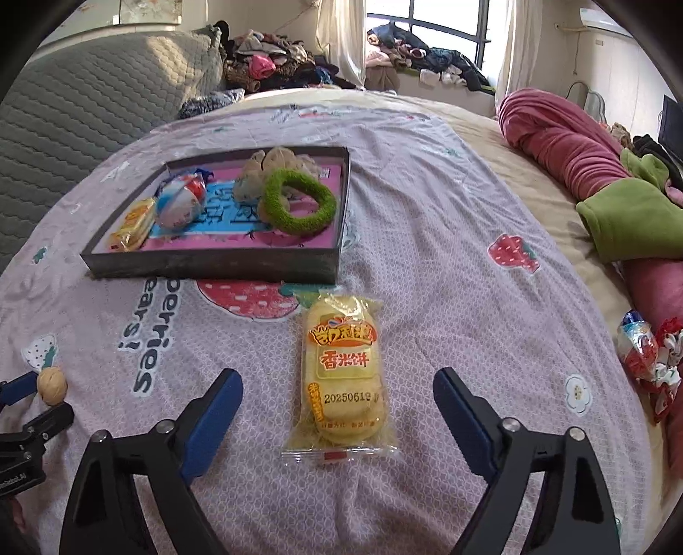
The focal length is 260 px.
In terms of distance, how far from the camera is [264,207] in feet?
0.701

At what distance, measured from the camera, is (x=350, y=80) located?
1630 millimetres

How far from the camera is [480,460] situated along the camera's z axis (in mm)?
60

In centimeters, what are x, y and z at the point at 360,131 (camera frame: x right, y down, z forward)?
(4.1, -32.1, 42.8)

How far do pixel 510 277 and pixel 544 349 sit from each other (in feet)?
0.254

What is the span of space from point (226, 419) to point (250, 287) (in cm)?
12.7

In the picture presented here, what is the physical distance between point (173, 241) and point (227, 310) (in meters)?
0.127

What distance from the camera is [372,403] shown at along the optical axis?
0.355ft

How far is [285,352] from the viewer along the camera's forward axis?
0.519 feet

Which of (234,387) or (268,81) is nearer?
(234,387)

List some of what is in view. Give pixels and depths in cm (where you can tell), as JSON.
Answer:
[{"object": "window", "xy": [446, 13]}, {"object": "green ring", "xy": [299, 207]}, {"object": "yellow rice-cake packet", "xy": [342, 376], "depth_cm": 11.7}]

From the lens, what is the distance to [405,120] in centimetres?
55.7

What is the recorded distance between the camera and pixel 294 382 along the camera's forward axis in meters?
0.143

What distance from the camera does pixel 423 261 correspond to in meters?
0.215

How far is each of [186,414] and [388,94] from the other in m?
1.546

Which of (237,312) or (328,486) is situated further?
(237,312)

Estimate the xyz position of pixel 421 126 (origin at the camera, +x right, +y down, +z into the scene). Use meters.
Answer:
(0.203, -0.422, 0.519)

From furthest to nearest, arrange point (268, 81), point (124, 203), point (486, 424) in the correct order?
point (268, 81) → point (124, 203) → point (486, 424)
